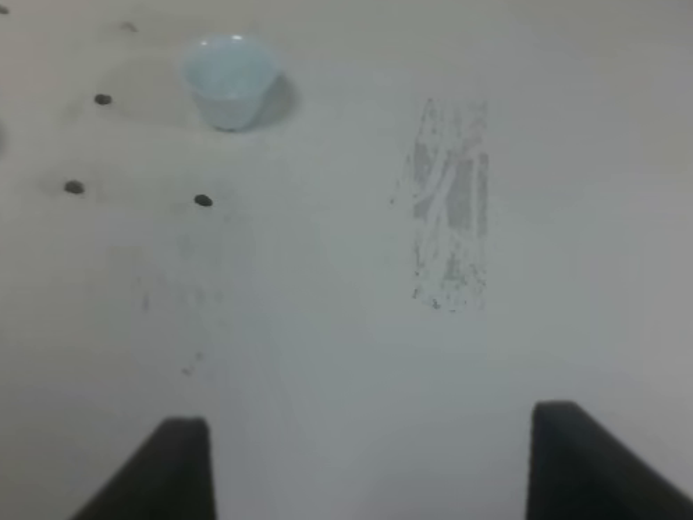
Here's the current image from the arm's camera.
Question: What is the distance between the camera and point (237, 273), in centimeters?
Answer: 42.1 centimeters.

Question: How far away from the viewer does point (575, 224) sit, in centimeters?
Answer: 45.3 centimeters.

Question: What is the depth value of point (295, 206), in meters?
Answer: 0.450 meters.

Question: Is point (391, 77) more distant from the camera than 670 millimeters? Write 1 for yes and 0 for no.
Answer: 0

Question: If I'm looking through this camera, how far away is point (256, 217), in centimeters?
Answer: 44.4 centimeters.

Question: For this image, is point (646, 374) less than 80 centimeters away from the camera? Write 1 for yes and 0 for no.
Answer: 1

